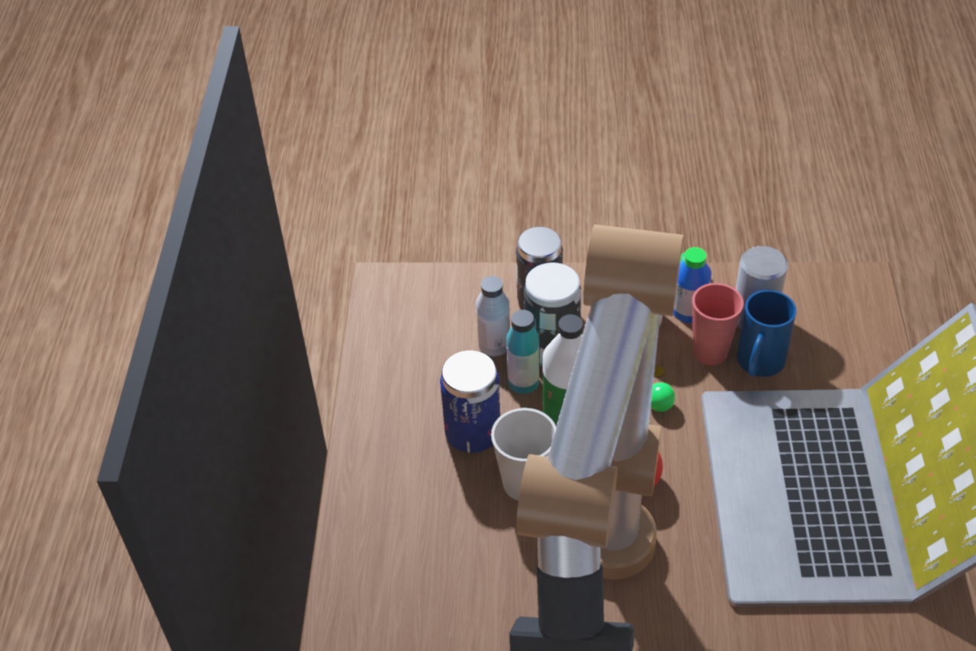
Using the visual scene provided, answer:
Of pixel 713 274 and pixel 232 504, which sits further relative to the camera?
pixel 713 274

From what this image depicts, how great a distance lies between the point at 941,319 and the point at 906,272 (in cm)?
14.8

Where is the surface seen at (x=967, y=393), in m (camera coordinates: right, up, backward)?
(0.597, -0.085, -1.621)

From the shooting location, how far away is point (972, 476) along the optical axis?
156.7cm

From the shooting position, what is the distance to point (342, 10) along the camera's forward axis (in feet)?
11.932

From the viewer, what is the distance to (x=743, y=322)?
1799mm

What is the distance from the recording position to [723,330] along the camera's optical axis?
1789mm

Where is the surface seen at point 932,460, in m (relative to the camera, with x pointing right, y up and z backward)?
(0.558, -0.169, -1.634)

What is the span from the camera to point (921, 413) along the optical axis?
1681 mm

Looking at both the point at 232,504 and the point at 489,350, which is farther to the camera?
the point at 489,350

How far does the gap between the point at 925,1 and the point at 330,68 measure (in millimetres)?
1637

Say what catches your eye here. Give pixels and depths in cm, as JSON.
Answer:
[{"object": "ball", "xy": [662, 397], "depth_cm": 177.4}, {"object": "jar", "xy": [470, 400], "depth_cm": 167.9}]

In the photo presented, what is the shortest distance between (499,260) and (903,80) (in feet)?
3.973

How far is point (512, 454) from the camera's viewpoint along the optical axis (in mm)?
1722

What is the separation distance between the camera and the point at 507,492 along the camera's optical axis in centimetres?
171.3

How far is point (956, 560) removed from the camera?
1.542m

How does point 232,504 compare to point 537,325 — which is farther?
point 537,325

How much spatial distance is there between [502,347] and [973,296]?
1.426 metres
